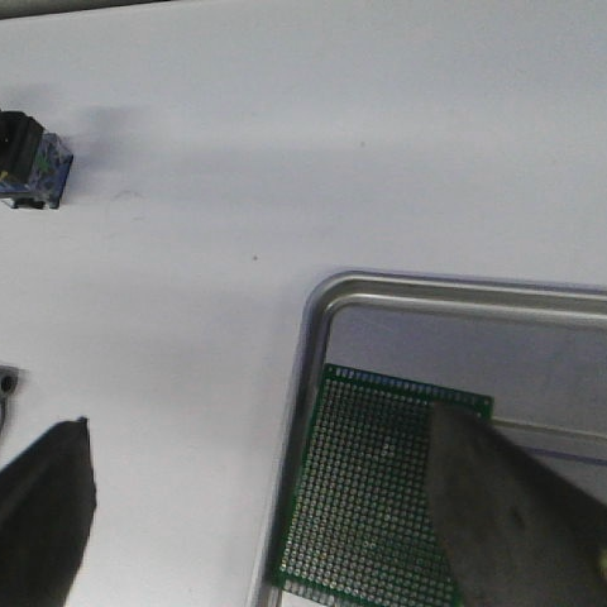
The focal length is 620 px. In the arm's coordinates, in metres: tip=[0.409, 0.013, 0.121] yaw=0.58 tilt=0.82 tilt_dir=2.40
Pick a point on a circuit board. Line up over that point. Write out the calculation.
Circuit board: at (359, 543)
Where the gripper would land: (350, 512)
Offset right in the picture ≈ 0.002 m
Offset up in the picture ≈ -0.010 m
Picture right, in the arm's axes = (cos(yaw), sin(yaw)) = (cos(0.58), sin(0.58)) = (0.836, 0.548)
Picture up, in the arm's axes = (-sin(yaw), cos(yaw)) = (-0.548, 0.836)
Move = offset right × picture right + offset up × picture up = 0.002 × (0.836, 0.548) + (-0.010) × (-0.548, 0.836) = (0.007, -0.007) m
Target = tip + move = (0.409, 0.013) + (0.007, -0.007) = (0.416, 0.006) m
Length of the move = √(0.007² + (-0.007)²) = 0.010 m
Lined up to begin with (within 0.02 m)? 0.010 < 0.02, so yes
